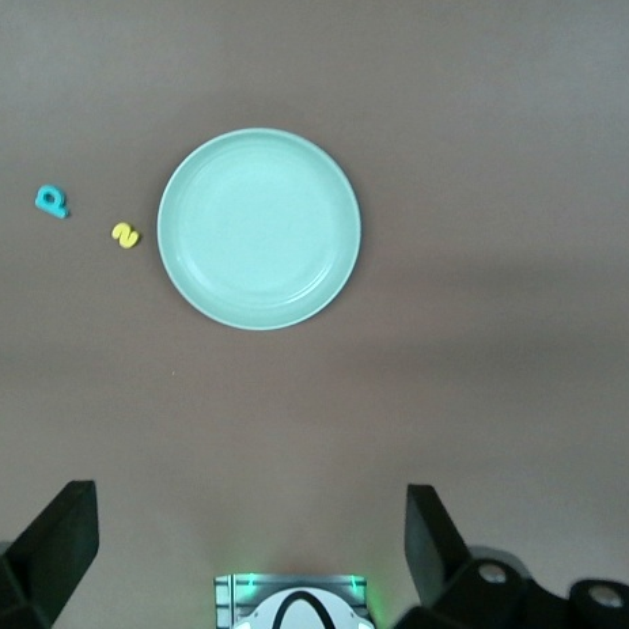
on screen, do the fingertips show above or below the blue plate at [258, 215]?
Below.
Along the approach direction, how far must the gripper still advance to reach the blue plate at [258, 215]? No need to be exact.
38 centimetres.
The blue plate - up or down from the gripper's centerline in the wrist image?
Up.
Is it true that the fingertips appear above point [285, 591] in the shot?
Yes.
